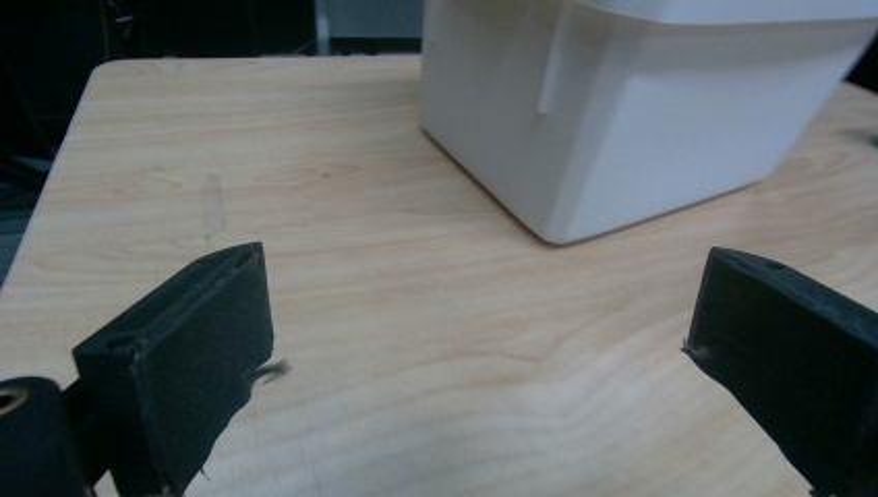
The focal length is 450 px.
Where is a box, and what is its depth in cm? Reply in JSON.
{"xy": [640, 102], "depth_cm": 19.4}
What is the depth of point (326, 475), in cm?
14.3
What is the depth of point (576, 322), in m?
0.20
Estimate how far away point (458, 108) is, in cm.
26.6
